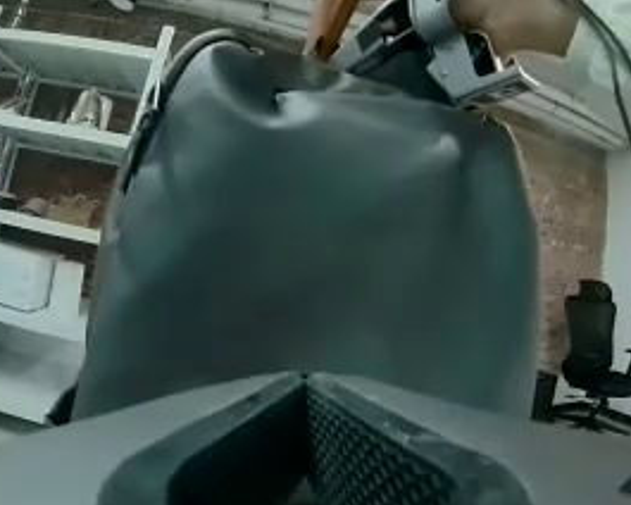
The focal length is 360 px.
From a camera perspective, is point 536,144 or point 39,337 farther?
point 536,144

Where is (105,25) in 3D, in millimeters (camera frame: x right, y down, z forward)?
(-1347, -1436, 1801)

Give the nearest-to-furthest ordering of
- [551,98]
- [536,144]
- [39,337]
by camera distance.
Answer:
1. [39,337]
2. [551,98]
3. [536,144]

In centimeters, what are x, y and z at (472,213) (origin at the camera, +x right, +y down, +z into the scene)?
(9.1, -2.1, 19.9)

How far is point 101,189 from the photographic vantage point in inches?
72.88

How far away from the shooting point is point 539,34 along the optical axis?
0.215 metres

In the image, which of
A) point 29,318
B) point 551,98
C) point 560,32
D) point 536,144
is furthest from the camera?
point 536,144

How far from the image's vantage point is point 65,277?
143.2cm

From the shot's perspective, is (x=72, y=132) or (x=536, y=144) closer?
(x=72, y=132)

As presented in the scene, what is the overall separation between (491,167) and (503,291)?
0.259 feet

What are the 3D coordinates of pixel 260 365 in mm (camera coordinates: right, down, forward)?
(-22, 47, 147)

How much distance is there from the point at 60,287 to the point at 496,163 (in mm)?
1771

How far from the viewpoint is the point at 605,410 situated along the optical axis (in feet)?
7.177

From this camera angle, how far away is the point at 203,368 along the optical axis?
0.140m

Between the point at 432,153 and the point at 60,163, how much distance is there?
2269 millimetres

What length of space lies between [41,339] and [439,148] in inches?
91.96

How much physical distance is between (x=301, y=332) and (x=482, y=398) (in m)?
0.102

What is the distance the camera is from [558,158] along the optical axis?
268.7 cm

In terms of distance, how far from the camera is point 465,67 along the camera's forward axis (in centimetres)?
23.9

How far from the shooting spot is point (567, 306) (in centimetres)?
241.9

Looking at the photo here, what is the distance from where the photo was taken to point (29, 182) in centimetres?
173.1

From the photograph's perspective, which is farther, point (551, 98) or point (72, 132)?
point (551, 98)

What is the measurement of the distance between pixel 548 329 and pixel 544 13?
10.302 ft
